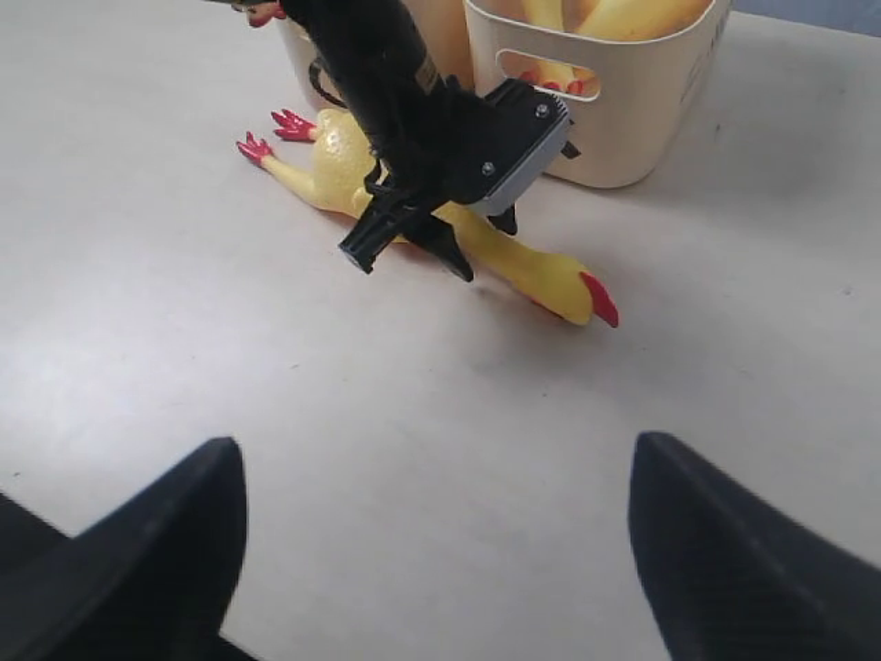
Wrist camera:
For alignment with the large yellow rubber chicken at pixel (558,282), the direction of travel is right.
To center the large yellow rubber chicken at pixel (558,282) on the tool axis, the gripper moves 0.08 meters to the right and 0.07 meters down.
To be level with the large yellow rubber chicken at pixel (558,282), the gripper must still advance 0.32 meters.
